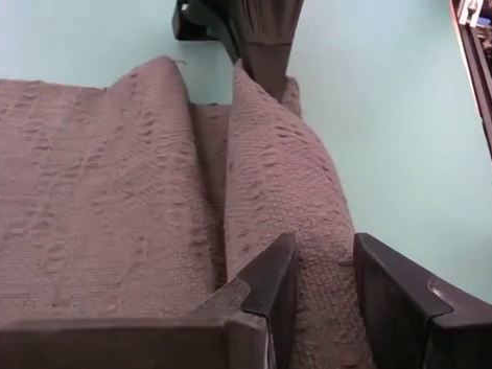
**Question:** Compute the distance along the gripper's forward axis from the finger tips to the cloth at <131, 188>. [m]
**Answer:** 0.069

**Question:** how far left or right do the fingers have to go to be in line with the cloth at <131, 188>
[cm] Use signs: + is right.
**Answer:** -9.5

